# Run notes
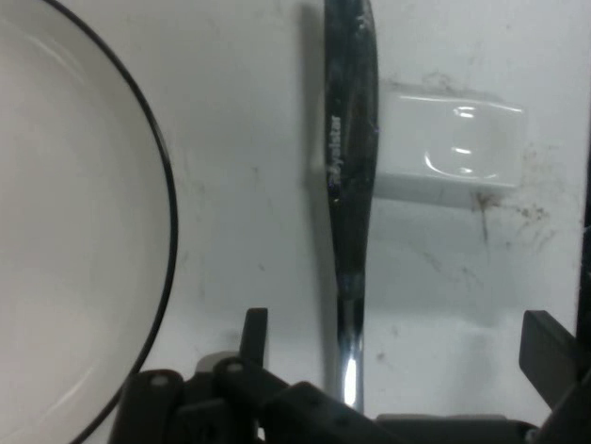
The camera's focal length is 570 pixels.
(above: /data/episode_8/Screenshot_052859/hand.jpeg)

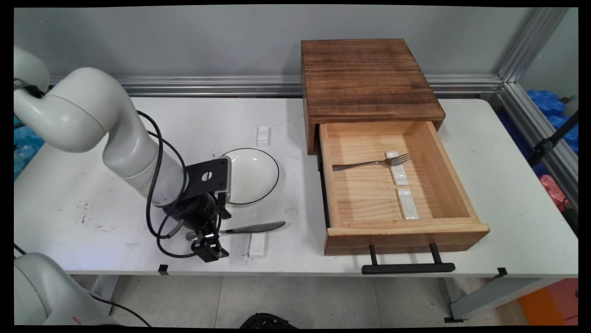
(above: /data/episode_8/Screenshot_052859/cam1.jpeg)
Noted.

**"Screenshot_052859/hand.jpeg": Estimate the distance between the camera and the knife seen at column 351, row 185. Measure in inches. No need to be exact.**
8

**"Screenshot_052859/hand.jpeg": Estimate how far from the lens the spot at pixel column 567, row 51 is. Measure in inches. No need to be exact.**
9

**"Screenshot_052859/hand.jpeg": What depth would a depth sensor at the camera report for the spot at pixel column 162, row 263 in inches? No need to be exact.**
9

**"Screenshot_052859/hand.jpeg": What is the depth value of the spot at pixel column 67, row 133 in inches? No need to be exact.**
9

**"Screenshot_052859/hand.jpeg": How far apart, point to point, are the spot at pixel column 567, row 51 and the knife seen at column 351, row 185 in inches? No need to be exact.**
4

